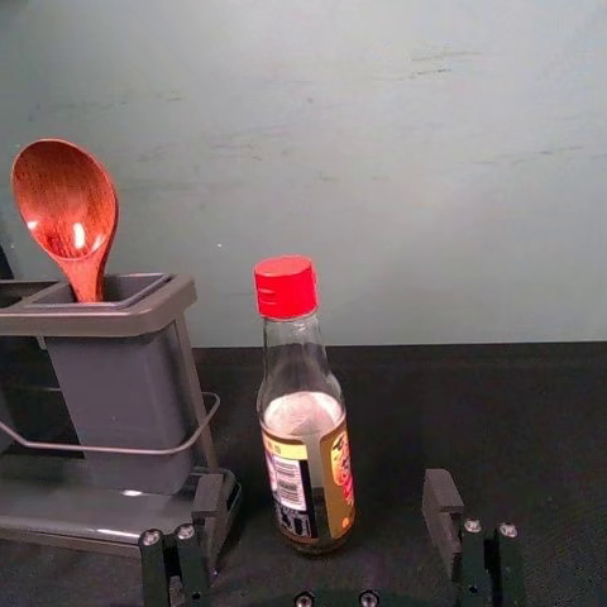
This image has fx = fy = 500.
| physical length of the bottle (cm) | 16.5 |
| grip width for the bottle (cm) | 4.4 |
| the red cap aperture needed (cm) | 2.8 |
